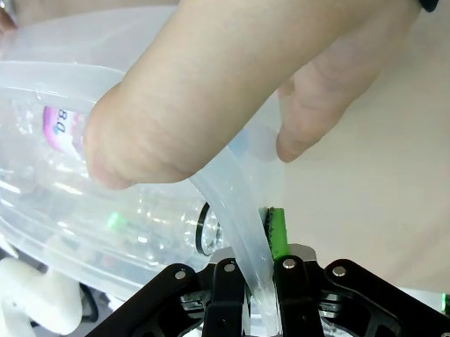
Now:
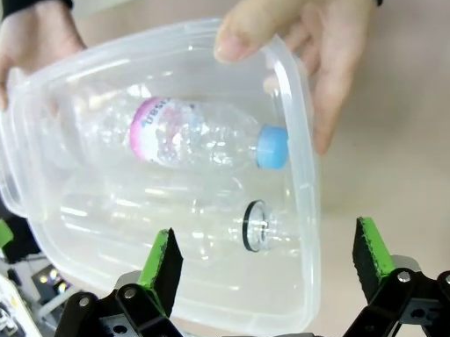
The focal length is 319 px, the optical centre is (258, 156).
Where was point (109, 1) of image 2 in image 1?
out of view
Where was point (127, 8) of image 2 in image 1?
out of view
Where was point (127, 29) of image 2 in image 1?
out of view
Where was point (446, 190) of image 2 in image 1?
out of view
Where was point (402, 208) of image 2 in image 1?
[410, 114]
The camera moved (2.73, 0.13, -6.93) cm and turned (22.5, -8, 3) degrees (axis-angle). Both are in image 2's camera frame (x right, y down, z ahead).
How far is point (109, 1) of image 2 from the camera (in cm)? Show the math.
Same point in image 1: out of view, so can't triangulate
Depth: about 145.6 cm
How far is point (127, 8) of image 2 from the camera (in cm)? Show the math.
Same point in image 1: out of view, so can't triangulate
Depth: about 38.8 cm
